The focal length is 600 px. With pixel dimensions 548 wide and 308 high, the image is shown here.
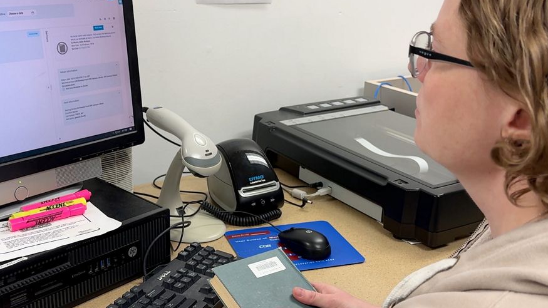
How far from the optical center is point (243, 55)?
5.01ft

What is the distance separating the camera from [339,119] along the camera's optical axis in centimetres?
150

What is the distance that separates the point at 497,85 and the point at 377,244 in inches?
23.4

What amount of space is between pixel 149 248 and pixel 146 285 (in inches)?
4.2

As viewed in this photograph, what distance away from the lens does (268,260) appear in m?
0.94

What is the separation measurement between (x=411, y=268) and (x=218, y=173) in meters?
0.43

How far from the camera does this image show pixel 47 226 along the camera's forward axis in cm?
93

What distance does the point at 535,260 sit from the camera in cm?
57

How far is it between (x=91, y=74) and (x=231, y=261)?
0.40m

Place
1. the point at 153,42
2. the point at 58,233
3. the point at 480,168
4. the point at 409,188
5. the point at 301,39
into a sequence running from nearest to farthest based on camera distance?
1. the point at 480,168
2. the point at 58,233
3. the point at 409,188
4. the point at 153,42
5. the point at 301,39

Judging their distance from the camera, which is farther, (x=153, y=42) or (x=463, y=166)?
(x=153, y=42)

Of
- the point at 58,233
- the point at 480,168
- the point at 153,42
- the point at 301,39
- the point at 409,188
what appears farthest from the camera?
the point at 301,39

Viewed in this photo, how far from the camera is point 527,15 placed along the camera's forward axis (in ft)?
1.94

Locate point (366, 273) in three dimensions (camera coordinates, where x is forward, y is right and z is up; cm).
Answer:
(107, 16, -21)

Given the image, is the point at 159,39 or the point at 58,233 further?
the point at 159,39

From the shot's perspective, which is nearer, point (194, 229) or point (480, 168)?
point (480, 168)

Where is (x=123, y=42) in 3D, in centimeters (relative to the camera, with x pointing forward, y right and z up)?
(105, -27, 20)

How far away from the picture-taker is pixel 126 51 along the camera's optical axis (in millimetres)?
1057

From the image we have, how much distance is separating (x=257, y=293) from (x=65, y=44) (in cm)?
51

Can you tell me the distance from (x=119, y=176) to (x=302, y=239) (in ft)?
1.25

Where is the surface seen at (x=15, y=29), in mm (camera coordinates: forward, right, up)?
(905, -400, 193)

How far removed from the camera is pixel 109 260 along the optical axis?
95cm

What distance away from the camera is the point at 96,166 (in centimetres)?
110
